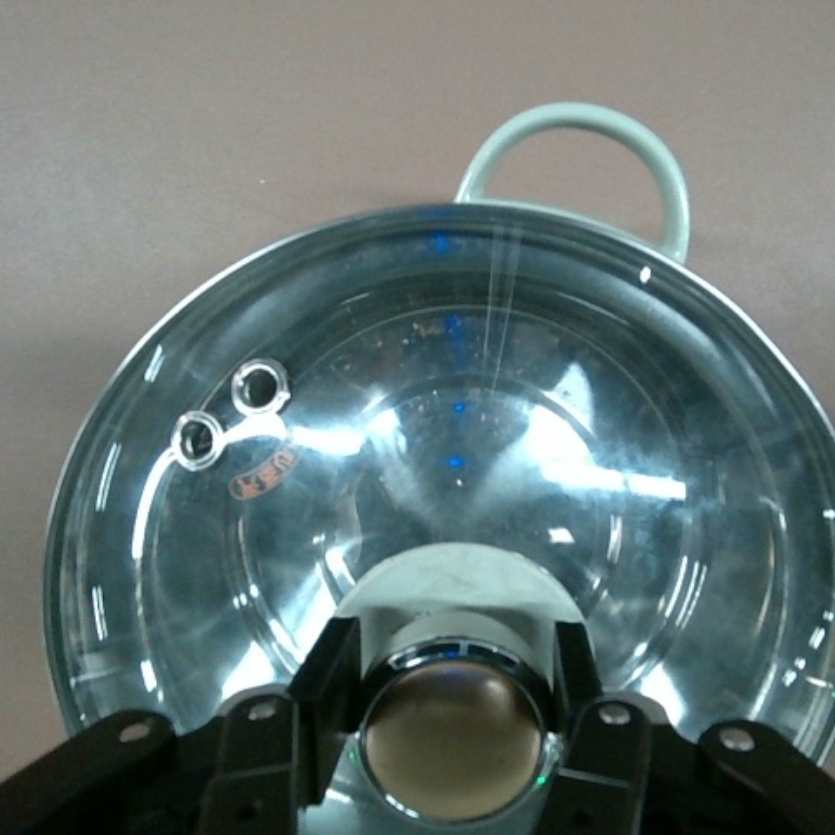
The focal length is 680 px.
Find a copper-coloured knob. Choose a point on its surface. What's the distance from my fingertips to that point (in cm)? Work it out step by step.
Where the fingertips would meet: pixel (455, 679), depth ≈ 16.4 cm
Copper-coloured knob: pixel (456, 731), depth ≈ 13.8 cm
Ahead = object depth − fingertip depth = 13.8 − 16.4 = -2.6 cm
Right of the fingertips ≈ 0.2 cm
Down from the fingertips ≈ 0.1 cm
Straight-line distance = √(ahead² + right² + down²) = √((-2.6)² + 0.2² + 0.1²) = 2.6 cm
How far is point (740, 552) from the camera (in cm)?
21.3
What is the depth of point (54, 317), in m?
0.311
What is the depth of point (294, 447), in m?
0.210
